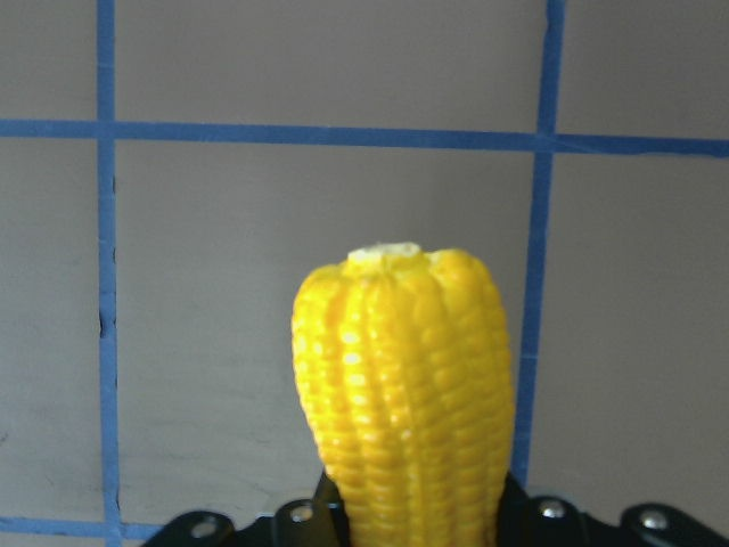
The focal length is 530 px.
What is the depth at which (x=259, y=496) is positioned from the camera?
12.30 inches

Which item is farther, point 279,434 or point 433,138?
point 279,434

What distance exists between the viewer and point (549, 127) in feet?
0.917

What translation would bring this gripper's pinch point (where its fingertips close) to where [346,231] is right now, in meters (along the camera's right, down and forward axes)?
(-0.024, -0.081, 0.131)

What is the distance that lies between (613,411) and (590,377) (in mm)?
24

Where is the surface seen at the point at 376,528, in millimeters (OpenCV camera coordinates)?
(2, 58, 120)

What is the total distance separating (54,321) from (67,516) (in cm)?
12.2

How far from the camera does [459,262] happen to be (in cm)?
12.4

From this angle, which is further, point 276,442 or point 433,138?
point 276,442

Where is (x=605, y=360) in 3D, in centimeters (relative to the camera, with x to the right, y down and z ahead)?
(13.1, 4.9, 29.2)

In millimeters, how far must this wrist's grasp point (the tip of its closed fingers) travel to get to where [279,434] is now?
164

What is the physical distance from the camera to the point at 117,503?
318 millimetres

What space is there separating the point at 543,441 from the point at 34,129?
337mm

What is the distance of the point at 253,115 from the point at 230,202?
4.9cm

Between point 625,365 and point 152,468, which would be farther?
point 152,468

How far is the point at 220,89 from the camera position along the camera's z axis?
286mm

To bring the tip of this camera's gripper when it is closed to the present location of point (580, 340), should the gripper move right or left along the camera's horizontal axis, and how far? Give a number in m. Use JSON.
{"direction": "right", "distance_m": 0.105}

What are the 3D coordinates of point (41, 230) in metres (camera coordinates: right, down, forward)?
(-0.188, -0.024, 0.301)

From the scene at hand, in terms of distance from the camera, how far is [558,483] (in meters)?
0.302

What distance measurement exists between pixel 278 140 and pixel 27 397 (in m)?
0.214

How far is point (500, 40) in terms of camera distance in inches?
10.85

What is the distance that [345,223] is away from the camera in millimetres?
291

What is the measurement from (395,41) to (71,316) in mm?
240

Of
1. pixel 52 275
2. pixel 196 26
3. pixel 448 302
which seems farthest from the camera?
pixel 52 275

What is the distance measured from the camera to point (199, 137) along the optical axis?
0.290 meters

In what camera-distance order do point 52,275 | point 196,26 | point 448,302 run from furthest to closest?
1. point 52,275
2. point 196,26
3. point 448,302

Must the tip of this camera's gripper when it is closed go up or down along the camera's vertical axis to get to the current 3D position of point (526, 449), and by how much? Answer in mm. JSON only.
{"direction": "down", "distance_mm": 43}
